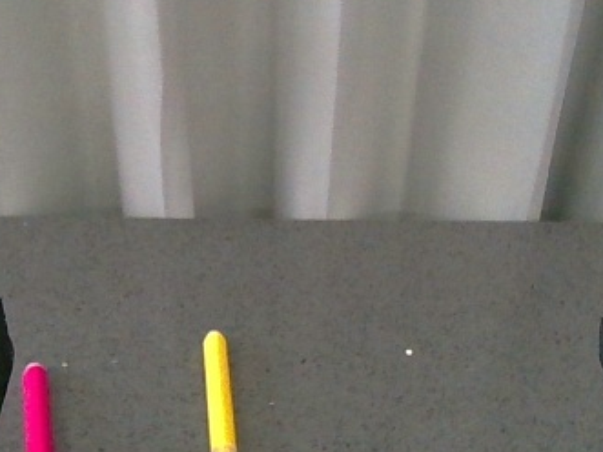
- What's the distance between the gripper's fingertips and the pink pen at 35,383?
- 0.414 m
